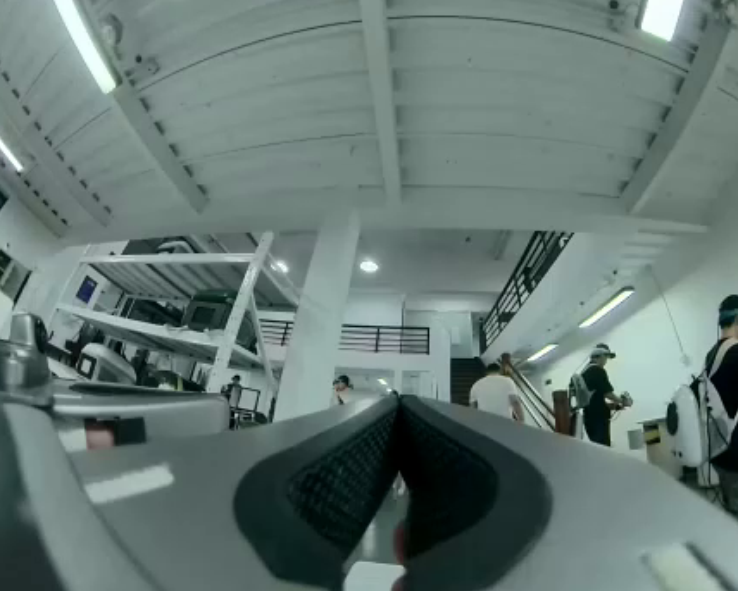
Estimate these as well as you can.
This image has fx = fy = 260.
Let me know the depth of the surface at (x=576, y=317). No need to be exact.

Roughly 3.4 meters from the viewpoint.

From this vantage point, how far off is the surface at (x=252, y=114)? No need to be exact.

It's 1.5 meters away.

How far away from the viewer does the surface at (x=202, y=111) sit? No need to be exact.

Close to 1.5 meters.

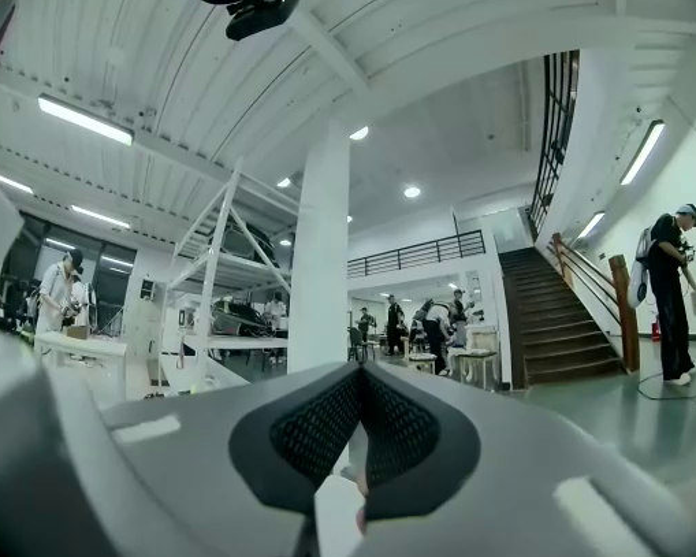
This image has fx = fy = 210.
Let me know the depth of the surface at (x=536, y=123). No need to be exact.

Roughly 3.2 meters from the viewpoint.

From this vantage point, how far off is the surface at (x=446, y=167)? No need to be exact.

It's 5.2 meters away.

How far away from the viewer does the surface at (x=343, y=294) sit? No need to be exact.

Close to 1.2 meters.

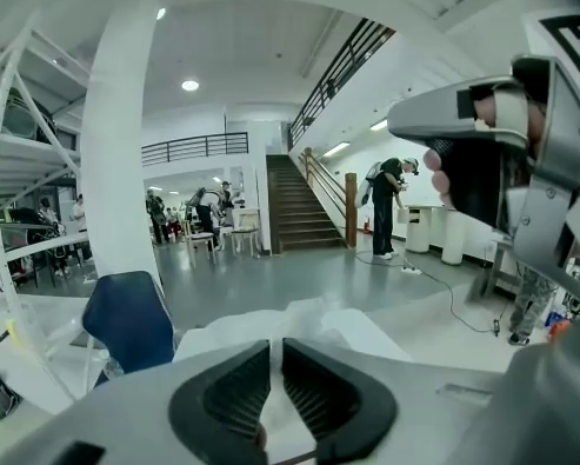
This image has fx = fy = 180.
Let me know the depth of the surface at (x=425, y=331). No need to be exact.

Roughly 0.9 meters from the viewpoint.

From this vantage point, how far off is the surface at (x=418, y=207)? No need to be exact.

It's 2.5 meters away.

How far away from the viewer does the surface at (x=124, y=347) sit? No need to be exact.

Close to 0.4 meters.

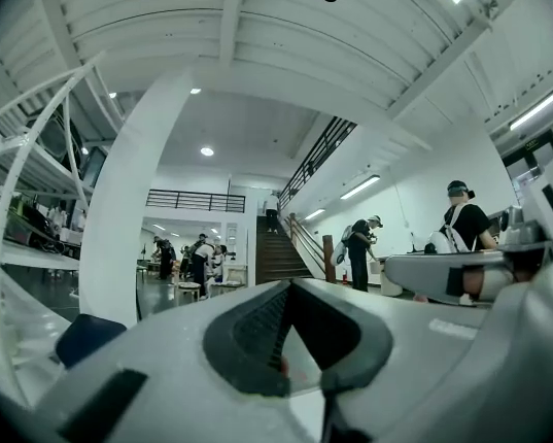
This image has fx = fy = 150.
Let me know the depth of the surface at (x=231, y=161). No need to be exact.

Roughly 6.3 meters from the viewpoint.

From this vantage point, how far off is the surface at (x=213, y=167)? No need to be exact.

It's 6.5 meters away.

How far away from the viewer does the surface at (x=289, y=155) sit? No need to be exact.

Close to 6.5 meters.

